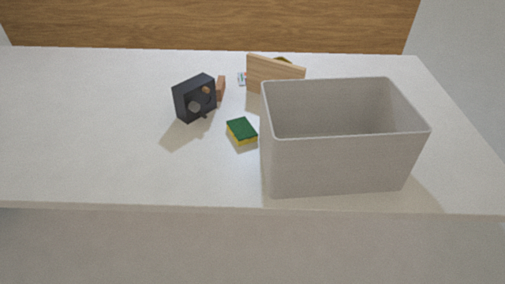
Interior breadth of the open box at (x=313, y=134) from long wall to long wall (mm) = 228 mm
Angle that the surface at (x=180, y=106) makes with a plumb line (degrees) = 0 deg
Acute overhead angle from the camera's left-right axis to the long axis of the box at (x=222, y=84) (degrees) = 86 deg
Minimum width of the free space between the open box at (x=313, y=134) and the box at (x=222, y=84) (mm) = 227 mm
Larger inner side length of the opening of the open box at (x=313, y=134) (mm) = 338 mm
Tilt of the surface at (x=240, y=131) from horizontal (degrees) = 0 deg
